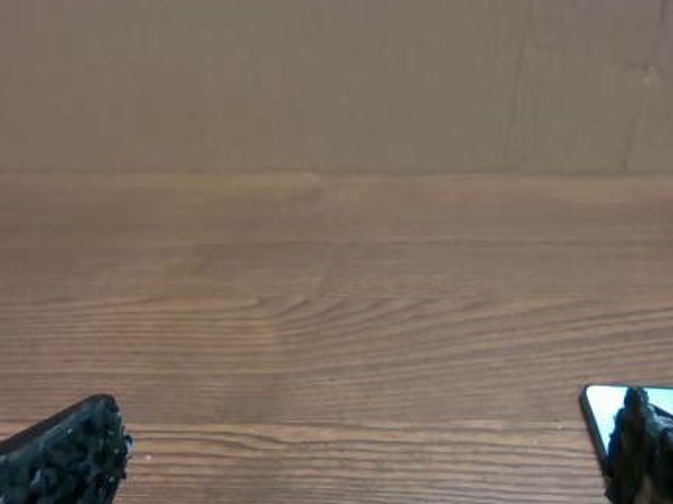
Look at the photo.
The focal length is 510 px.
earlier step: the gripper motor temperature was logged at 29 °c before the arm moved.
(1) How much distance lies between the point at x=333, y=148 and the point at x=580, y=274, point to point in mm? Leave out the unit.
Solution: 313
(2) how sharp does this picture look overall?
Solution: a bit soft and blurry
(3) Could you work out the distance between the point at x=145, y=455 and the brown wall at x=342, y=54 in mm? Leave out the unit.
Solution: 430
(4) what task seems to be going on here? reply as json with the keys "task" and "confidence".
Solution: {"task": "possibly reaching for or handling the flat device at the right edge", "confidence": "low"}
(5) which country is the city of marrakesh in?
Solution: marrakesh is in morocco.
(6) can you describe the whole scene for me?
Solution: a brown wood-grain surface fills most of the view, with a plain brownish panel or wall behind it. dark, rough-looking gripper fingers poke in at the two lower corners. a flat dark-edged device with a bright, pale blue face sits by the right one, partly out of frame.
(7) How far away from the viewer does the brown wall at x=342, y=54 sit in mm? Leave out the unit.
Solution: 548
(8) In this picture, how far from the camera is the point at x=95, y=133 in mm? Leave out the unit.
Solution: 614
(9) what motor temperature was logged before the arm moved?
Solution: the gripper motor was logged at 29 °c.
